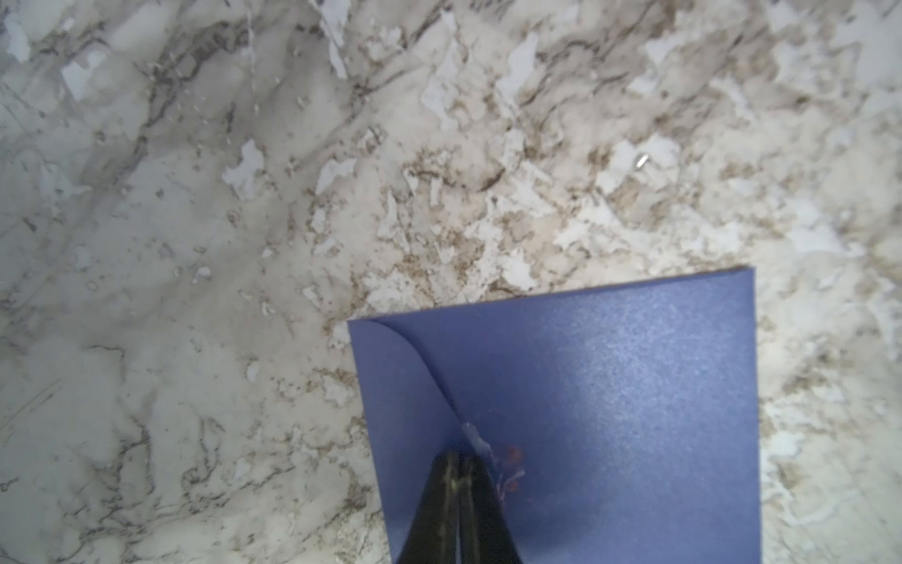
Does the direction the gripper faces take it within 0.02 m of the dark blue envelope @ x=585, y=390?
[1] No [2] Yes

1

